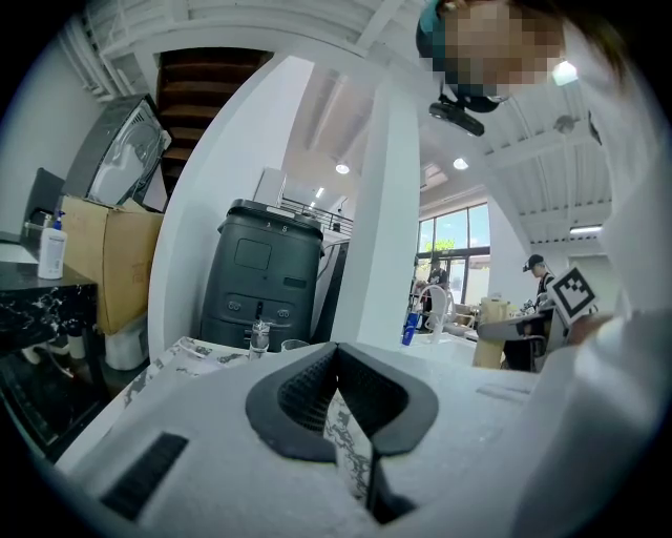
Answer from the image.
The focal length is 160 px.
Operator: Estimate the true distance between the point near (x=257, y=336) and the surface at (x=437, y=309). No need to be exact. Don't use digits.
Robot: two hundred six centimetres
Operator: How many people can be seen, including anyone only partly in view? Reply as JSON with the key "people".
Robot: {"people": 2}
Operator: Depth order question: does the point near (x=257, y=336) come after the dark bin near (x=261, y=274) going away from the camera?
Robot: no
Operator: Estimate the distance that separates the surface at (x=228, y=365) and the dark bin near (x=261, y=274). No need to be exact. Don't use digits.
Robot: forty-three centimetres
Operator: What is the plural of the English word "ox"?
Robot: Oxen
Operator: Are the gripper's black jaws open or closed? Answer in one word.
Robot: Closed
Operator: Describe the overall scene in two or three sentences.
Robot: A wide fisheye view shows a bright indoor space with white walls, white ceiling beams and large windows in the background. A black gripper is in front over a pale counter, with a big dark container standing behind it. A cardboard box and a white pump bottle are on the left, and someone in white leans in from the right.
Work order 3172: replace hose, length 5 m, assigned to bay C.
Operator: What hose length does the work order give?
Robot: 5 m
